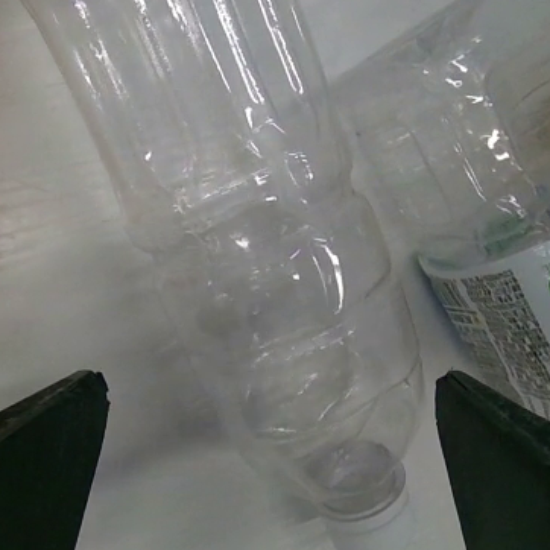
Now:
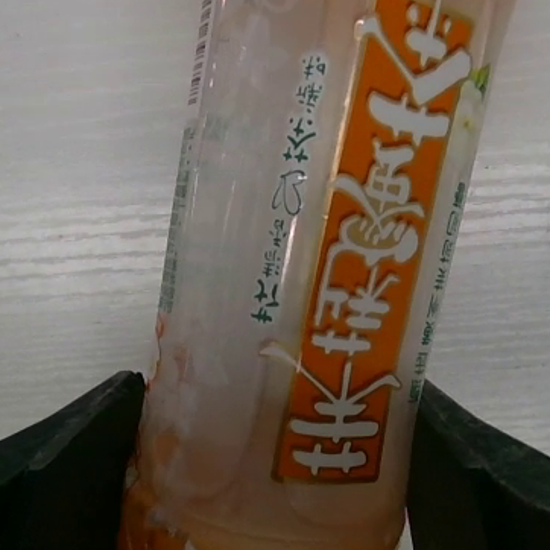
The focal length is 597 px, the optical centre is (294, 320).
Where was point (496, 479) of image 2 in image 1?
on the gripper
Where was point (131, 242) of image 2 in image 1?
out of view
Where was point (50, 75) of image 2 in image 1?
out of view
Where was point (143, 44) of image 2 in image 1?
out of view
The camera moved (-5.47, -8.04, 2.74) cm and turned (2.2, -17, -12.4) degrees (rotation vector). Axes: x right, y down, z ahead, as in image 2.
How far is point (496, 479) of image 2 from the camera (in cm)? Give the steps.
Match in image 1: it moves with the camera, so can't triangulate
Depth by eye ≈ 8.1 cm
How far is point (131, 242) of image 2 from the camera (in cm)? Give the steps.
Match in image 1: out of view, so can't triangulate
Depth by eye ≈ 15.7 cm
